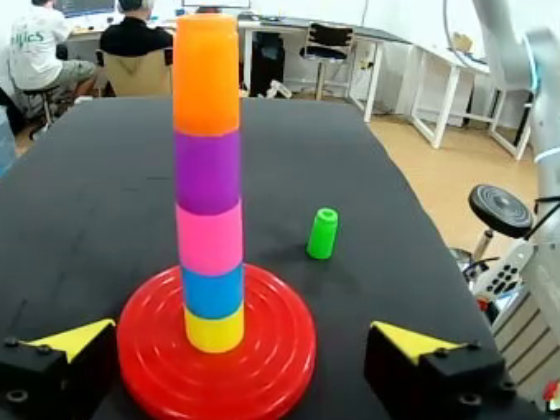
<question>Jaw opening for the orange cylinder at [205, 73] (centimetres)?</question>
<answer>3 centimetres.</answer>
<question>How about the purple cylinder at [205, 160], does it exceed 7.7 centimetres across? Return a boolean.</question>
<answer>False</answer>
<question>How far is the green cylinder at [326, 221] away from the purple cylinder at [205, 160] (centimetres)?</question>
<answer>21 centimetres.</answer>
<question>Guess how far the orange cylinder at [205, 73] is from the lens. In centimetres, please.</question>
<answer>15 centimetres.</answer>
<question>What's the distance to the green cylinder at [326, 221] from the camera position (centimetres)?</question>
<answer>35 centimetres.</answer>
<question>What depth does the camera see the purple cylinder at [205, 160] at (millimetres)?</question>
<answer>171 millimetres.</answer>
